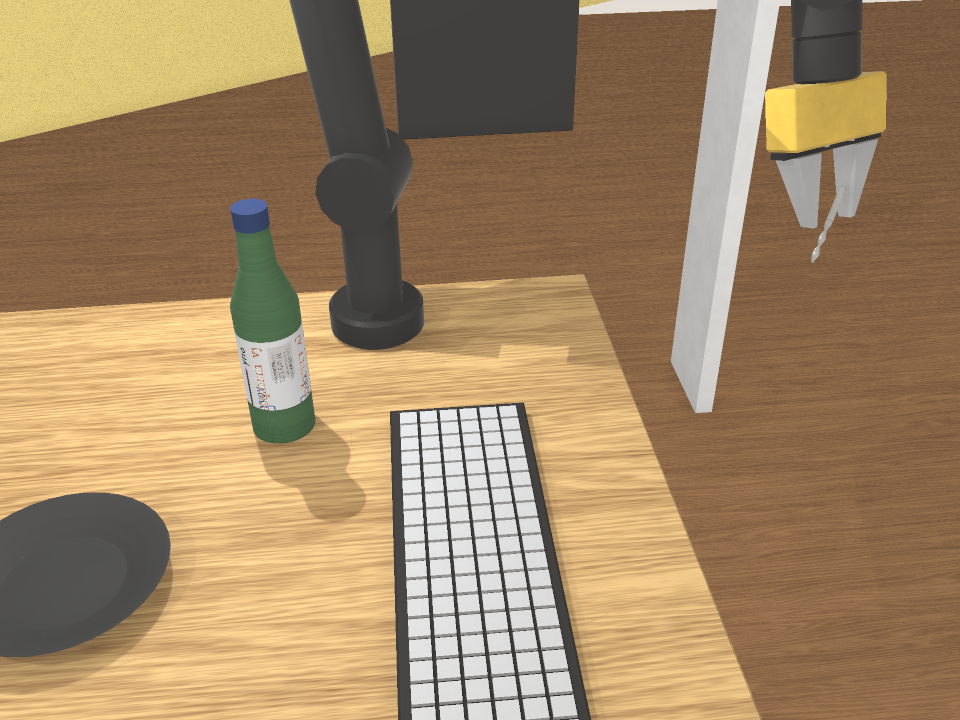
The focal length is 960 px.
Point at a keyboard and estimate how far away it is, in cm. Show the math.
Pixel: (477, 572)
Endpoints: (394, 565), (557, 561)
Size in pixels = sqrt((557 - 394)**2 + (565 - 561)**2) = 163 px
Real size ~ 12.9 cm
Depth = focal length * real size / size in pixels = 960 * 12.9 / 163 = 76.0 cm
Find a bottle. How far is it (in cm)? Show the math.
Pixel: (269, 332)
Endpoints: (233, 326), (300, 315)
Size in pixels = sqrt((300 - 233)**2 + (326 - 315)**2) = 68 px
Real size ~ 5.8 cm
Depth = focal length * real size / size in pixels = 960 * 5.8 / 68 = 81.9 cm
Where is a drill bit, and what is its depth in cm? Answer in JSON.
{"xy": [828, 222], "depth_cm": 91.4}
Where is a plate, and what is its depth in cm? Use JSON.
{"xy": [76, 569], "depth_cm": 77.5}
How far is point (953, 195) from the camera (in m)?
3.380
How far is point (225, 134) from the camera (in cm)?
389.2
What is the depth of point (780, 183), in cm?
347.2
